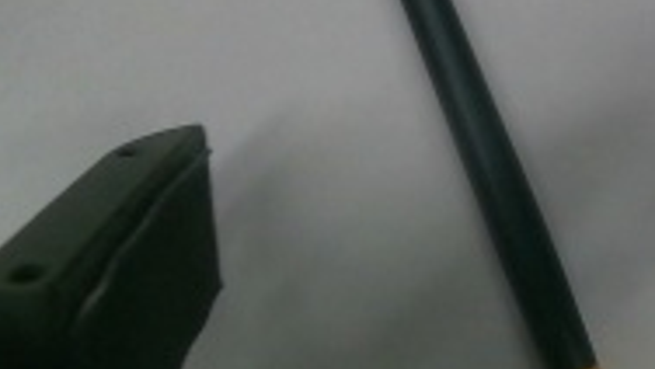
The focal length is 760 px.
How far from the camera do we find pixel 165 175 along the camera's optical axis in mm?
90

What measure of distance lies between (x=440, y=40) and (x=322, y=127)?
0.98 inches

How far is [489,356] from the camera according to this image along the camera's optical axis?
132mm

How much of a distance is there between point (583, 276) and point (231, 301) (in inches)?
2.38

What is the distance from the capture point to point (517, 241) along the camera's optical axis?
12.6 centimetres

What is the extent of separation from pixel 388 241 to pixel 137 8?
0.06m

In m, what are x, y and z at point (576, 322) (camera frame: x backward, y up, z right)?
(-0.127, -0.024, 0.043)

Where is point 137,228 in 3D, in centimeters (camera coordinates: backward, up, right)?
(-8.0, -0.4, -1.9)

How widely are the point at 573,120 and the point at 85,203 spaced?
0.264 feet

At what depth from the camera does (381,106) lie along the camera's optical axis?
0.13 meters

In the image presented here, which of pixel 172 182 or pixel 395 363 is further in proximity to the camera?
pixel 395 363

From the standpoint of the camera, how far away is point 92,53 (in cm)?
13.1

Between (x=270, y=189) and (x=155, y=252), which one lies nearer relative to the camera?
(x=155, y=252)

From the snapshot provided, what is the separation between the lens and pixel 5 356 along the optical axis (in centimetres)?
6.7

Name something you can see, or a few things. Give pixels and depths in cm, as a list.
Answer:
- thin brush (475, 120): 12.4 cm

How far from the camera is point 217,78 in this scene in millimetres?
130

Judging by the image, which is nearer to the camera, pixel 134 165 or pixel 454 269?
pixel 134 165

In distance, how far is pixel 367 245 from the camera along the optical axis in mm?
131
